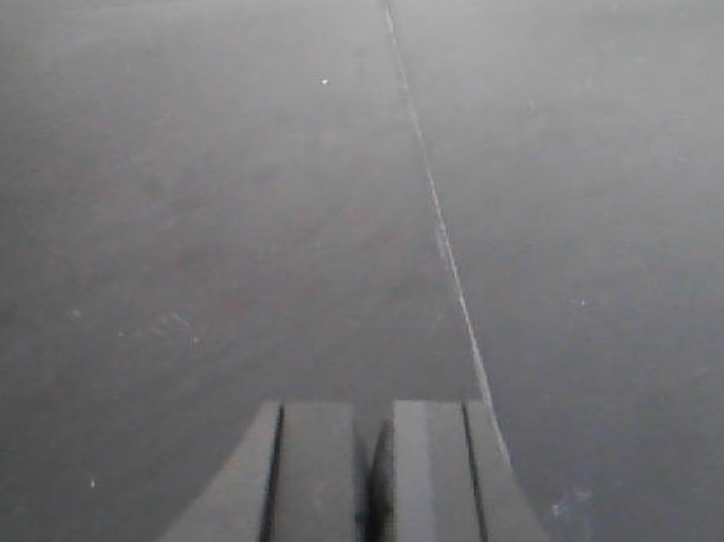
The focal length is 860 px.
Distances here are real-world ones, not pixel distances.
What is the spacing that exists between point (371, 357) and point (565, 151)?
6.90 inches

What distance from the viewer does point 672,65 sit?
50.1 cm

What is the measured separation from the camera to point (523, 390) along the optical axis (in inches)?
12.00

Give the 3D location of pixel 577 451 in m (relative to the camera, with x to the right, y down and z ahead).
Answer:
(0.070, 0.058, 0.280)

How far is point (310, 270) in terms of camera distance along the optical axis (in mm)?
372

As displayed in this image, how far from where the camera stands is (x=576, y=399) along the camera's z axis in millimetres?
299

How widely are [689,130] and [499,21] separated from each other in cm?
19.0

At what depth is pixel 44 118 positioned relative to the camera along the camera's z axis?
0.513 meters

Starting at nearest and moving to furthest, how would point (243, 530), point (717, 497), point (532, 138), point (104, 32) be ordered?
point (243, 530)
point (717, 497)
point (532, 138)
point (104, 32)

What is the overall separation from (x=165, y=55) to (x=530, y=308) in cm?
35.1

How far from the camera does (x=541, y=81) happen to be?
502 millimetres

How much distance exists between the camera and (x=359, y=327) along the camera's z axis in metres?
0.337

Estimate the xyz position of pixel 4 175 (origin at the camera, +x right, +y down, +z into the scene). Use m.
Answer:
(-0.189, -0.051, 0.461)

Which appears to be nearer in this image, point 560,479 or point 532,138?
point 560,479

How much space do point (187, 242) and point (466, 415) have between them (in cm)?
30.6

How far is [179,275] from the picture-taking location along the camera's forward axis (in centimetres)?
37.6

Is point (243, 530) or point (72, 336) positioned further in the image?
point (72, 336)

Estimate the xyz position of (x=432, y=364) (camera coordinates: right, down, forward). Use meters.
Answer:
(0.026, 0.035, 0.319)

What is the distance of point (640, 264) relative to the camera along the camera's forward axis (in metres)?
0.355

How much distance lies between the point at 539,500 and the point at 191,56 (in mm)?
412

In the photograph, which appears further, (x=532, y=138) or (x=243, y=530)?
(x=532, y=138)

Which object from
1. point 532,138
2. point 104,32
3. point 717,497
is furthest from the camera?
point 104,32

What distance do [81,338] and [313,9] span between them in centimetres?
37.2
